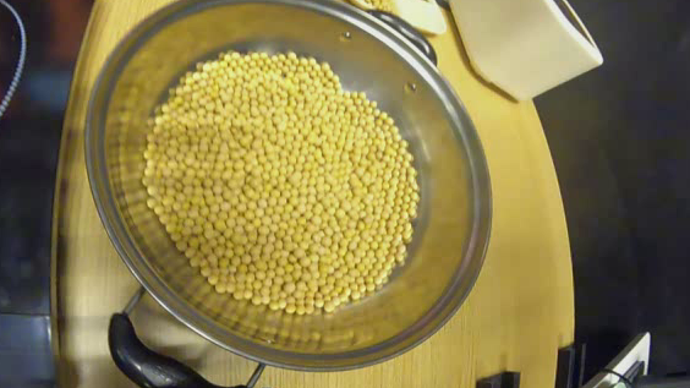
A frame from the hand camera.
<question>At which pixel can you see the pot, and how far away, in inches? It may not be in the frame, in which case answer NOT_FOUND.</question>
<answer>column 288, row 174, 10 in</answer>
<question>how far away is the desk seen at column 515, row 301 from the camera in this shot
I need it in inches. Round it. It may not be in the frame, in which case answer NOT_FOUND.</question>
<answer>14 in.</answer>
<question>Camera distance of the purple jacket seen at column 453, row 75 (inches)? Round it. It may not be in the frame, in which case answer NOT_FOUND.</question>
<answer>NOT_FOUND</answer>
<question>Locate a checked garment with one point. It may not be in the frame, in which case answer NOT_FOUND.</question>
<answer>NOT_FOUND</answer>
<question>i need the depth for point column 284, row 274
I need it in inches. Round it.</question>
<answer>9 in.</answer>
